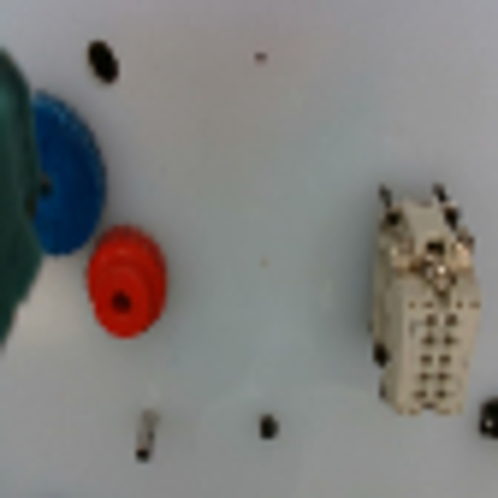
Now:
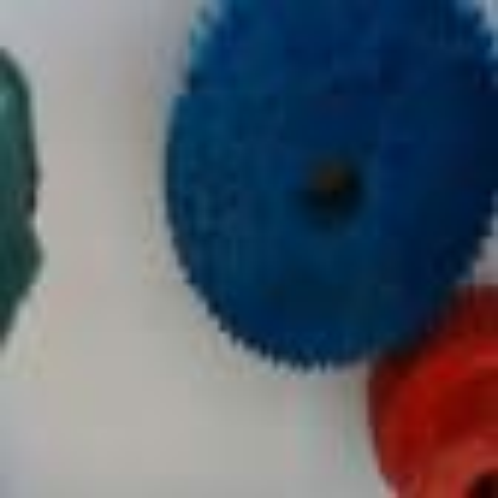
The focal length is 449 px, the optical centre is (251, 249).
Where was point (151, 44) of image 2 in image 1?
out of view
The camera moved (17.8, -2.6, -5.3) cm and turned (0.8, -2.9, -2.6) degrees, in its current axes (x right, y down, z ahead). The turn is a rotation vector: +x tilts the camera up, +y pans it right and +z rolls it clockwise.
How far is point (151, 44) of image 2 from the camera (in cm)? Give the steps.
Same point in image 1: out of view, so can't triangulate
Depth: about 23.2 cm
